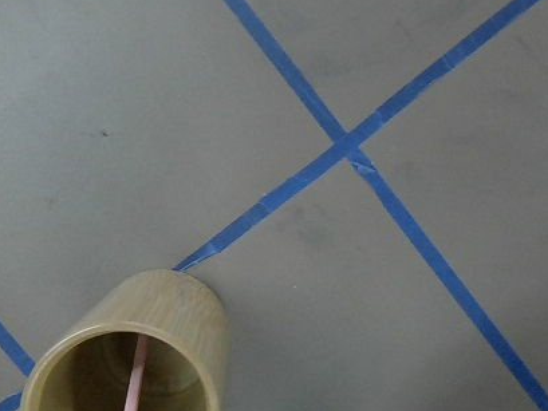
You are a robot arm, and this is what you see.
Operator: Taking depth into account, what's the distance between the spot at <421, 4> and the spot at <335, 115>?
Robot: Roughly 8 centimeters.
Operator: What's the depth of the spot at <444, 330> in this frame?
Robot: Roughly 38 centimeters.
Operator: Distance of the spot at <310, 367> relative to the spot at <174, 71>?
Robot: Roughly 20 centimeters.
